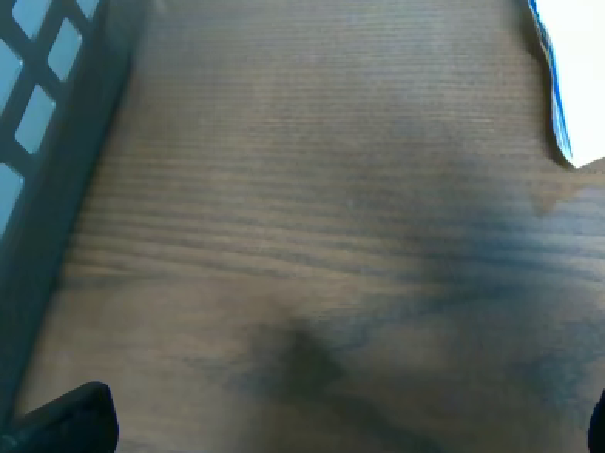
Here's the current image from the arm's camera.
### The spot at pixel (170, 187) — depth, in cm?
Maybe 23.6 centimeters.

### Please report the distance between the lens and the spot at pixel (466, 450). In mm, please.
About 160 millimeters from the camera.

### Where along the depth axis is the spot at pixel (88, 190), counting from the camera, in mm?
Its depth is about 245 millimeters.

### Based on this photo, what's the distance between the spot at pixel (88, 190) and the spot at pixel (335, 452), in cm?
That's roughly 16.4 centimeters.

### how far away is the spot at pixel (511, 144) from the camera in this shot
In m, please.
Around 0.207 meters.

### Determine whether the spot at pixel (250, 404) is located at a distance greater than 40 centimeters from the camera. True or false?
false

